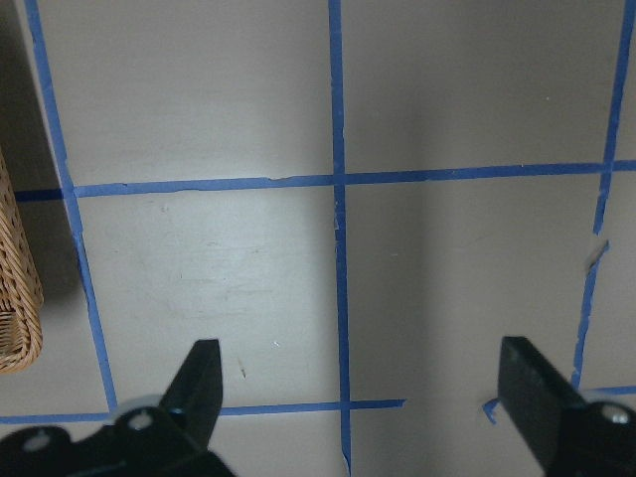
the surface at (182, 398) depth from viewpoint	11.0 centimeters
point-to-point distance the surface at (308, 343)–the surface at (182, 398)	35.9 centimeters
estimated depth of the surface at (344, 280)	44.2 centimeters
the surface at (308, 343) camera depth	46.2 centimeters
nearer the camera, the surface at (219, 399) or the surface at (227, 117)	The surface at (219, 399)
